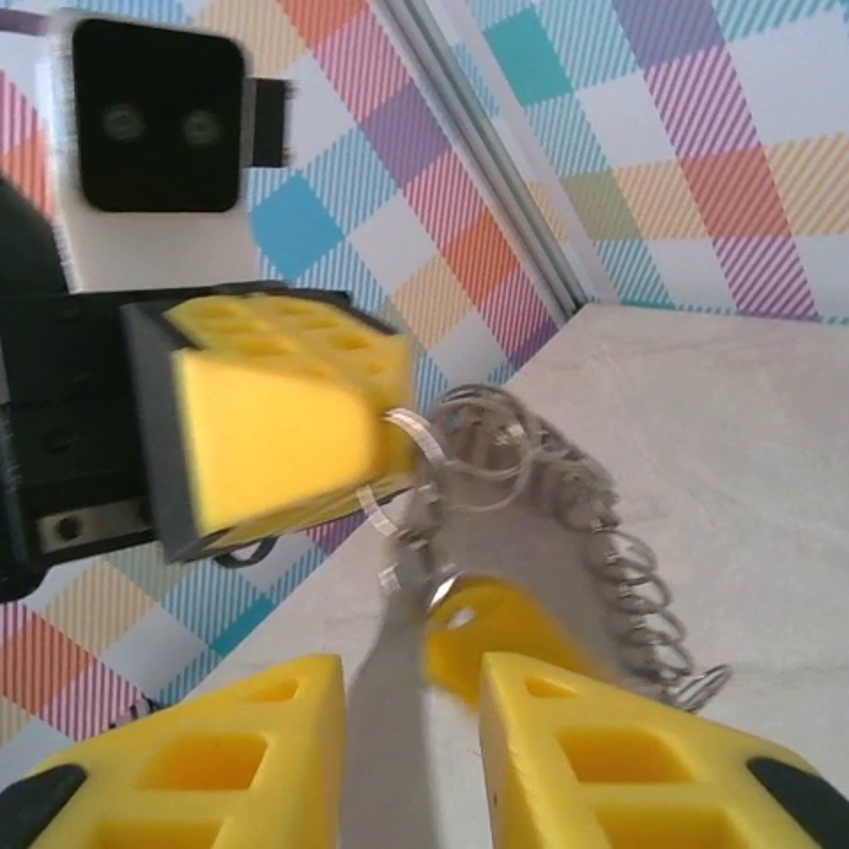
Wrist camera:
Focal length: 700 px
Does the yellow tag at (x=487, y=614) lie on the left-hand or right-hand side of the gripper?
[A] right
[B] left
A
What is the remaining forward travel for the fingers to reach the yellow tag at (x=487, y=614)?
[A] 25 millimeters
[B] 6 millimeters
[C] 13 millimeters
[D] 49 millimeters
A
